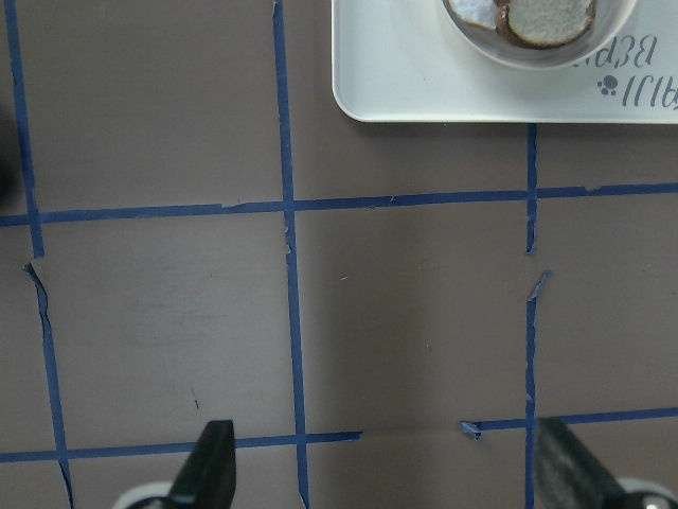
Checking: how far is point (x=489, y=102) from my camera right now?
475 mm.
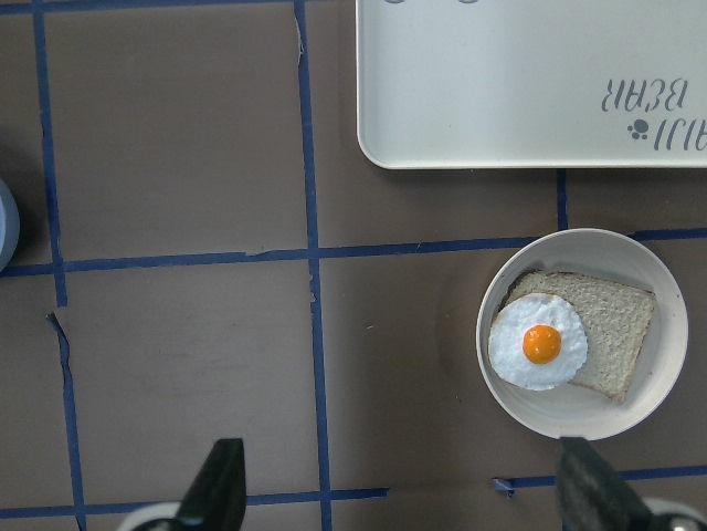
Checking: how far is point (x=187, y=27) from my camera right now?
475 mm.
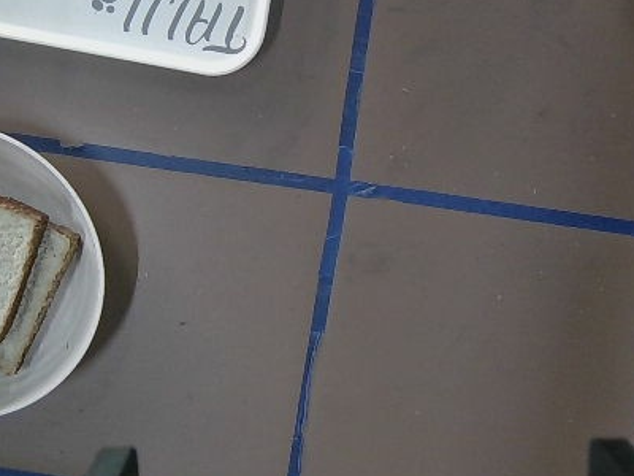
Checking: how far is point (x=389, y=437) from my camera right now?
523 mm.
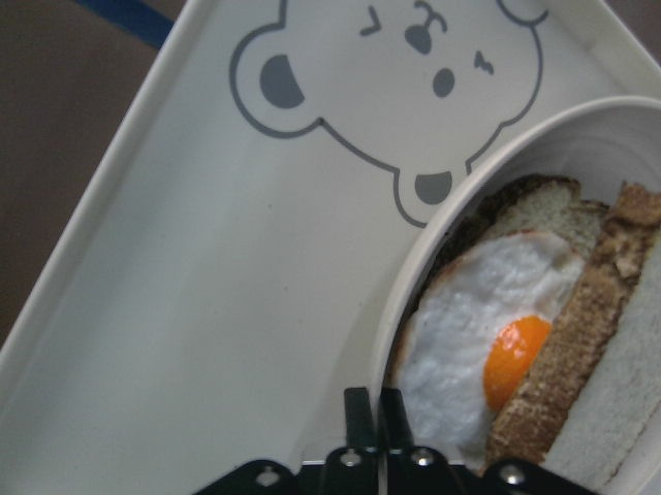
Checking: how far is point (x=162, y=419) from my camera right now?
173 mm.
